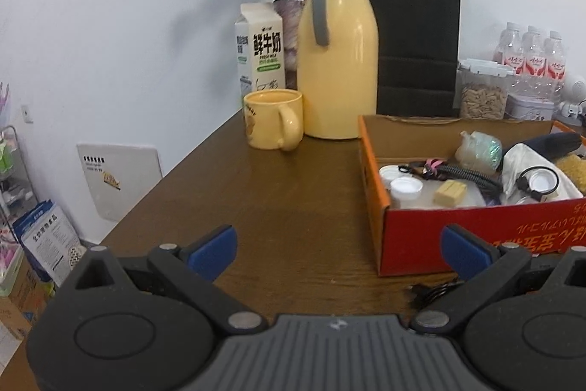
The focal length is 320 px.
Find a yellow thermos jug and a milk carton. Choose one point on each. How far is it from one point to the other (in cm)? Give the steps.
Yellow thermos jug: pixel (338, 26), depth ≈ 46.4 cm
Milk carton: pixel (259, 25), depth ≈ 54.5 cm
Gap across the image ≈ 15.0 cm
Depth gap = 54.5 - 46.4 = 8.1 cm
Straight-line distance = √(gap across the image² + depth gap²) = √(15.0² + 8.1²) = 17.0 cm
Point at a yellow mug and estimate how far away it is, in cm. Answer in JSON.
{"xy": [273, 114], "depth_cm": 46.8}
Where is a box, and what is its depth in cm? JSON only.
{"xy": [405, 236], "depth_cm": 23.0}
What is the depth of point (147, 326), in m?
0.048
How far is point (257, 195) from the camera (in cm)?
37.5
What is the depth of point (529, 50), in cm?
64.5
